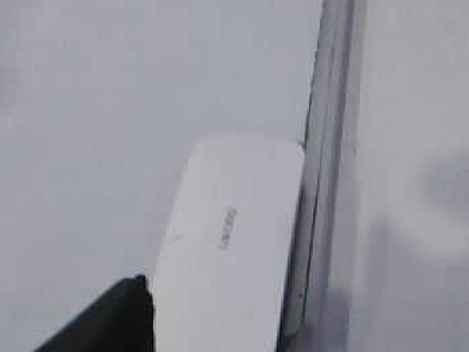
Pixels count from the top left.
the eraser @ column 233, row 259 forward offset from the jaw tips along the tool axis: 16 cm
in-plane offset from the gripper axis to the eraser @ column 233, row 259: 3 cm to the left, 9 cm down
